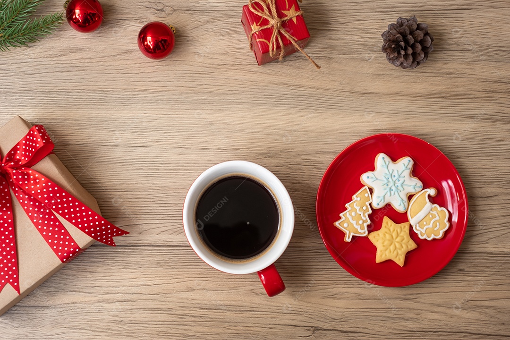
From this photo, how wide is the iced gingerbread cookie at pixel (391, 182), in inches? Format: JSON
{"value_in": 2.4}

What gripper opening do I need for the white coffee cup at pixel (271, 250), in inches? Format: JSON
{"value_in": 3.8}

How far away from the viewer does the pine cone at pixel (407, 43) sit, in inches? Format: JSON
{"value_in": 17.7}

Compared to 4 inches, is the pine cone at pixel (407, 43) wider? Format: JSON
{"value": false}

